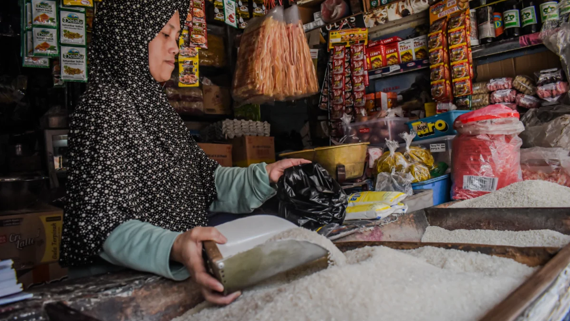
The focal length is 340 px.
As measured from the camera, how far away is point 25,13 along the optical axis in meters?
2.68

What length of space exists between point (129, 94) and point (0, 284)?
28.3 inches

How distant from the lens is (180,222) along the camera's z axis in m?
1.26

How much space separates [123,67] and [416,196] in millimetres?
1660

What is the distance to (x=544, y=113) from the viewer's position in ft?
8.11

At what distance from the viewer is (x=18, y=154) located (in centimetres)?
331

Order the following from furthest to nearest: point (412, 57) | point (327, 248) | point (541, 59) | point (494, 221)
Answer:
1. point (412, 57)
2. point (541, 59)
3. point (494, 221)
4. point (327, 248)

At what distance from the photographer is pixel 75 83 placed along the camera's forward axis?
349 centimetres

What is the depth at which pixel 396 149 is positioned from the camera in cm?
286

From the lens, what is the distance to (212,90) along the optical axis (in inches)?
142

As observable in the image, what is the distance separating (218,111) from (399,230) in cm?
261

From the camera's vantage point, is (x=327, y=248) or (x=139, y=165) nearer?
(x=327, y=248)

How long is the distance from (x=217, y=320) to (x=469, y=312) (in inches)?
19.9

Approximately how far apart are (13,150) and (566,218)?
167 inches

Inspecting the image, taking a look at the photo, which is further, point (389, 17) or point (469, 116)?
point (389, 17)

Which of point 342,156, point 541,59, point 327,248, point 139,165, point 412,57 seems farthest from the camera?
point 412,57

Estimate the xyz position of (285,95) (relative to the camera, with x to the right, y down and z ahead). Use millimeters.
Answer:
(0, -505, 2673)

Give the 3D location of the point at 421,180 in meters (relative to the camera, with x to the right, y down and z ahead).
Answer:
(0.91, 0.13, 2.30)

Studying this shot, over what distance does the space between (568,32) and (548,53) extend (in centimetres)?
20

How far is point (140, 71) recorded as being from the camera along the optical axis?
129cm

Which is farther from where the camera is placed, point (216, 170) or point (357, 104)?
point (357, 104)

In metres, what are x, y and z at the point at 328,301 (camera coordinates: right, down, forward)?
(0.09, 0.28, 0.68)

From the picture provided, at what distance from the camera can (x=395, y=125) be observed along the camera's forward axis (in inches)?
113
